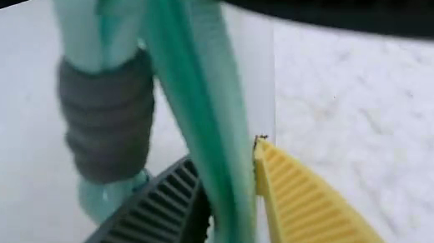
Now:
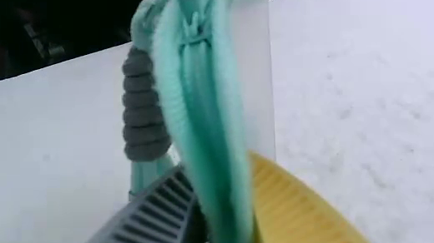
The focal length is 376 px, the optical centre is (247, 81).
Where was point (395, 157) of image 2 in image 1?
[393, 98]
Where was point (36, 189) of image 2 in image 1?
[19, 127]
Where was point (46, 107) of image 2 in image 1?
[26, 43]
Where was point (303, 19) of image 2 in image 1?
out of view
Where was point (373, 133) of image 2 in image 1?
[372, 73]
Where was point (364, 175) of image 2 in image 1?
[360, 116]
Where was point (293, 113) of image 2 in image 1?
[289, 52]
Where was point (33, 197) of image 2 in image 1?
[16, 135]
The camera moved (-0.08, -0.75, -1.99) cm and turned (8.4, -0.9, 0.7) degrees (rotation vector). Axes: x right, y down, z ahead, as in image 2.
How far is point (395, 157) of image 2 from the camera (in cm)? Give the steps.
In image 1: (393, 98)
Lens distortion: small
Without the rotation = (393, 98) rotated by (-8.4, 0.9, -0.7) degrees = (403, 152)
Parallax in x = 403 − 395 = 8 px, too small to triangulate
Depth ≈ 32.0 cm
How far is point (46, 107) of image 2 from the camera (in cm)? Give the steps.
In image 1: (26, 43)
Lens distortion: small
Without the rotation = (26, 43) rotated by (-8.4, 0.9, -0.7) degrees = (35, 101)
Parallax in x = 35 − 46 = -11 px
Pixels from centre = 35 − 247 = -212 px
Depth = (focal length × move right − pixels from centre × move ahead) / parallax = (376 × (-0.08) − (-212) × (-1.99)) / (-11) = (-30.08 − 421.88) / (-11) = -451.96 / (-11) = 41.1 cm
